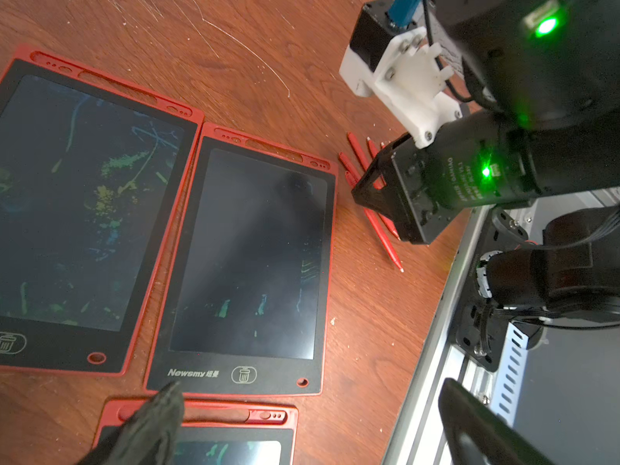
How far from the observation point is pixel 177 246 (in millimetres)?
221

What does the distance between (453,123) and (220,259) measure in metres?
0.201

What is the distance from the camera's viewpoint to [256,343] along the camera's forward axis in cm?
22.3

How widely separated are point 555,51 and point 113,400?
0.982 feet

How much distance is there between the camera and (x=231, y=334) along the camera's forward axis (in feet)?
0.716

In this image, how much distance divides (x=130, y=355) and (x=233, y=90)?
242 mm

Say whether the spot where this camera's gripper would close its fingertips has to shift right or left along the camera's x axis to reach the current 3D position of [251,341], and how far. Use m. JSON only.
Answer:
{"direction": "left", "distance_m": 0.052}

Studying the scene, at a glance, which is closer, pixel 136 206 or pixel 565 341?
pixel 136 206

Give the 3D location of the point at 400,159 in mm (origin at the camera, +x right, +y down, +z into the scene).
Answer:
(60, -45, 173)

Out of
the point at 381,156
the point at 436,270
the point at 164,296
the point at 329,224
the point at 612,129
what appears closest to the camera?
the point at 612,129

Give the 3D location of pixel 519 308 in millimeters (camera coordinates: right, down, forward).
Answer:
(237, 81, 289)

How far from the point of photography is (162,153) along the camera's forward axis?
0.770 ft

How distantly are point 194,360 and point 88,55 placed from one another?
0.262 meters

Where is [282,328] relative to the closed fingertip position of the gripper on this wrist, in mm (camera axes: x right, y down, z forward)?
(-26, 28, 139)

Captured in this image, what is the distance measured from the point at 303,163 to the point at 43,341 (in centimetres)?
24.6

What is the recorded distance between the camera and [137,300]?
0.202 m

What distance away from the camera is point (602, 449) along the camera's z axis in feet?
1.079

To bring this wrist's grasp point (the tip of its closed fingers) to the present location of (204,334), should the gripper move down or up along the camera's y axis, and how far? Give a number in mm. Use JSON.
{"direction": "down", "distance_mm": 25}

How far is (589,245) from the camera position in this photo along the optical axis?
216 mm

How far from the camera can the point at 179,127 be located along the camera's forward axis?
245 millimetres

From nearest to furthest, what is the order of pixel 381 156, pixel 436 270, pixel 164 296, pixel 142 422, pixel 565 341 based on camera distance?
pixel 142 422 → pixel 381 156 → pixel 164 296 → pixel 436 270 → pixel 565 341

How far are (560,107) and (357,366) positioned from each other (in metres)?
0.230

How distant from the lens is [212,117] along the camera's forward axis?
0.259 metres

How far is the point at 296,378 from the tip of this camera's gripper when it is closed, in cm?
15.0

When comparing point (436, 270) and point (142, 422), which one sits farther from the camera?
point (436, 270)

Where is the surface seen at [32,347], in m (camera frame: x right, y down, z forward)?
(-0.188, 0.073, 0.177)

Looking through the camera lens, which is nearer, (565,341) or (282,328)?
(282,328)
